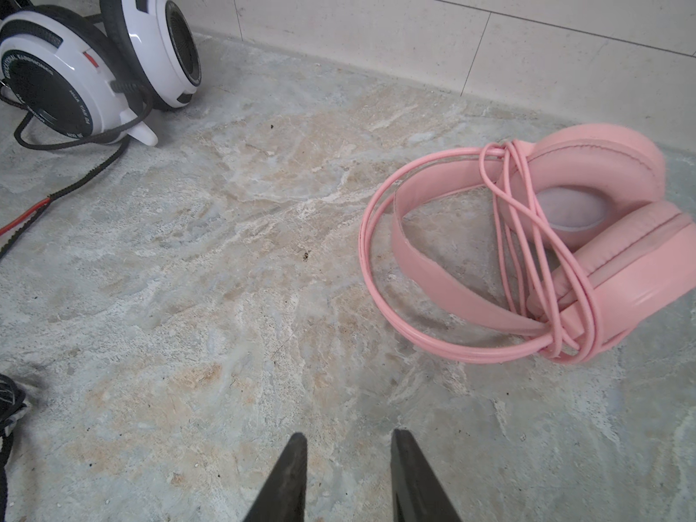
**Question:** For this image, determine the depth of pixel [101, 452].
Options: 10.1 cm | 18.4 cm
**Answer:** 18.4 cm

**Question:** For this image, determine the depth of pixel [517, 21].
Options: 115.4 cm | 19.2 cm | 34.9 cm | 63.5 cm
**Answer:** 34.9 cm

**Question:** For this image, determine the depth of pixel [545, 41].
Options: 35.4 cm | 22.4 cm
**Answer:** 35.4 cm

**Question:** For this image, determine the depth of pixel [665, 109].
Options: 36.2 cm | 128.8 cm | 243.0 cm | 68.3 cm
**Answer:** 36.2 cm

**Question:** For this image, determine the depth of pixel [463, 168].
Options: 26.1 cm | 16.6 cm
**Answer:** 26.1 cm

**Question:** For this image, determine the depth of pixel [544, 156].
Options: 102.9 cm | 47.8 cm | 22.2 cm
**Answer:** 22.2 cm

